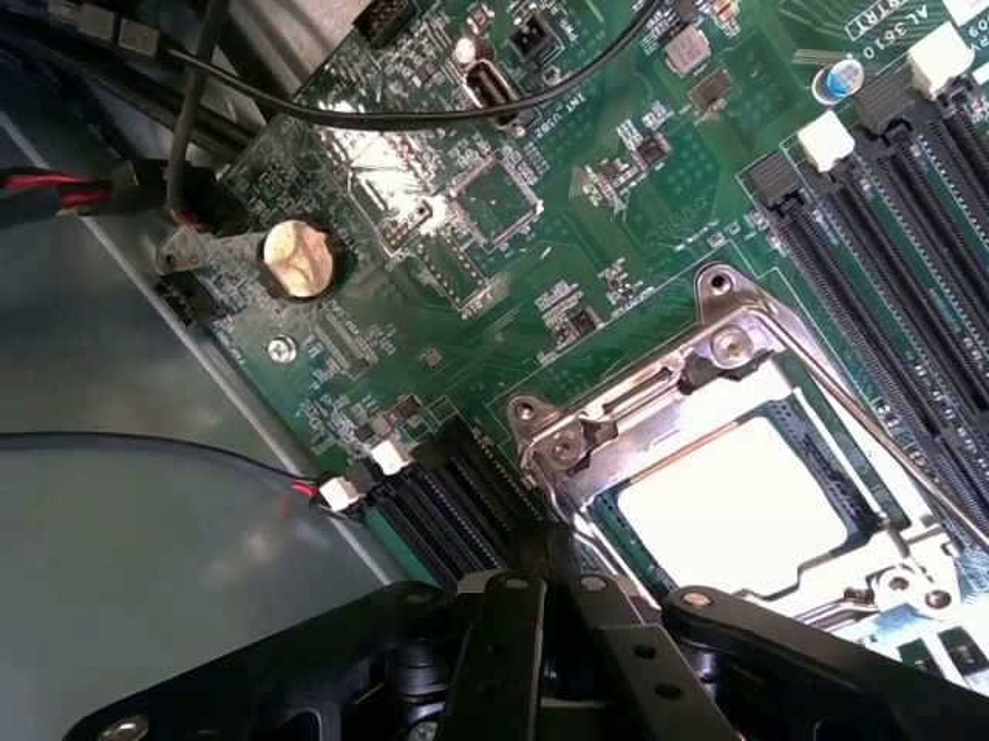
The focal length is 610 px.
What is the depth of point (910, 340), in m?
0.130
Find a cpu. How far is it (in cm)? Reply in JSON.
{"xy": [740, 502], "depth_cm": 14.5}
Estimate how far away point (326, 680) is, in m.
0.085
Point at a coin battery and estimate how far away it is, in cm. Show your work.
Pixel: (299, 260)
Edges: (266, 236), (335, 282)
Span in the image = sqrt((335 - 266)^2 + (282 - 236)^2) = 83 px
Actual span ≈ 2.2 cm
Distance from the camera = focal length * actual span / span in the image = 610 * 2.2 / 83 = 16.2 cm
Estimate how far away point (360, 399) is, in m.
0.171
